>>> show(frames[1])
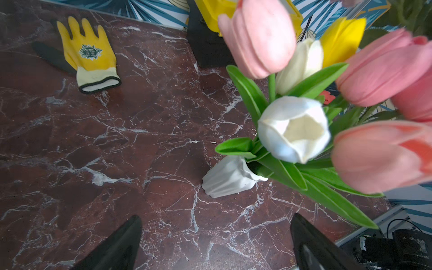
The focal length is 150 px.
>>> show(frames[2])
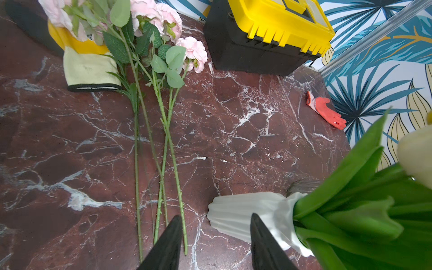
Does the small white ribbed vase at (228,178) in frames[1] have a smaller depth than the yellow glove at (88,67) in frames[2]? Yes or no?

Yes

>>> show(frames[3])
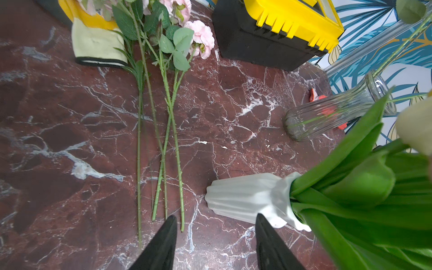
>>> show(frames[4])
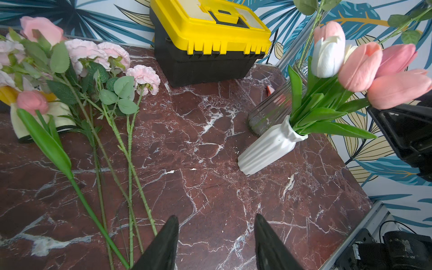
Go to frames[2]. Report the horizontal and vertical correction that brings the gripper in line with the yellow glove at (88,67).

Left 0.219 m / up 0.067 m

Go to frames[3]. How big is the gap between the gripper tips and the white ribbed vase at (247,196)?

Approx. 0.102 m

